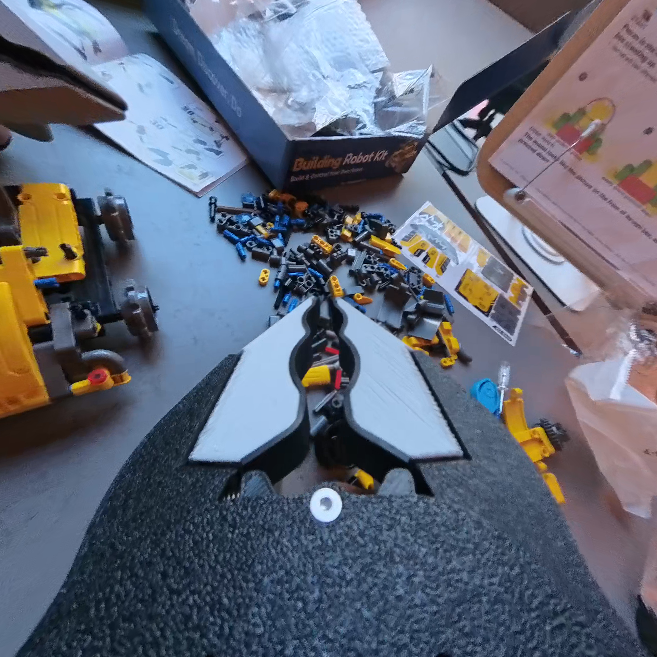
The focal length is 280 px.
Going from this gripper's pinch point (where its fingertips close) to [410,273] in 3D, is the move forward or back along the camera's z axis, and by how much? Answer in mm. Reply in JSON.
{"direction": "forward", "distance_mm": 149}

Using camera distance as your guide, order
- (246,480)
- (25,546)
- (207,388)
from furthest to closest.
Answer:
(25,546)
(207,388)
(246,480)

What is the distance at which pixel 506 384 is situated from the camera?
10.83 inches

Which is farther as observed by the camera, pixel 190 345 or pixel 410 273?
pixel 410 273

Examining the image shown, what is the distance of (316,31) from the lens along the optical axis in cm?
32.2

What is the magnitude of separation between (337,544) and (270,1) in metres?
0.480

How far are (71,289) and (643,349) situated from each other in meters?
0.429

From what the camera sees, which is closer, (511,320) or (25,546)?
(25,546)

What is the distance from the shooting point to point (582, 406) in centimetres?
25.9

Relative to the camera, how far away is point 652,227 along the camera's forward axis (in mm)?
298

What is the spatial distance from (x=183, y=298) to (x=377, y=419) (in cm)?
19.3

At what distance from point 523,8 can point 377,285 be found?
0.476m

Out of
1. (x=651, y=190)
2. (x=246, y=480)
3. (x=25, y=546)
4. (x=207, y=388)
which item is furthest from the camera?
(x=651, y=190)

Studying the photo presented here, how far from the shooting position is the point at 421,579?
43mm

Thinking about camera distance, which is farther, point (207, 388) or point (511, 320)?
point (511, 320)

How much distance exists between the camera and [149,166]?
0.258m

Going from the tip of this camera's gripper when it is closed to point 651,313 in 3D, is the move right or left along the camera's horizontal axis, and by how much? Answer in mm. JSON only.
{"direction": "right", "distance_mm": 315}

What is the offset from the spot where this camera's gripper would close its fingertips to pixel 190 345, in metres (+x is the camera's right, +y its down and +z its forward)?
(-0.099, 0.026, 0.046)

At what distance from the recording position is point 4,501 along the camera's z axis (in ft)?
0.445

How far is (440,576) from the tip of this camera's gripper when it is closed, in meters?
0.123

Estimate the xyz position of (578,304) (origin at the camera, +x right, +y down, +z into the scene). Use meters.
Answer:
(0.289, -0.028, 0.318)

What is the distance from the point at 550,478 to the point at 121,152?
19.00 inches

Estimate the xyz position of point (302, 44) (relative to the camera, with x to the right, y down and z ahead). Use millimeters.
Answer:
(-31, -334, 324)

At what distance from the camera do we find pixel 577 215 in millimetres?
315

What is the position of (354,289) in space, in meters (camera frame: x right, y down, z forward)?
(0.025, -0.038, 0.265)

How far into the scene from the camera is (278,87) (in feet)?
1.199

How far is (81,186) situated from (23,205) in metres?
0.079
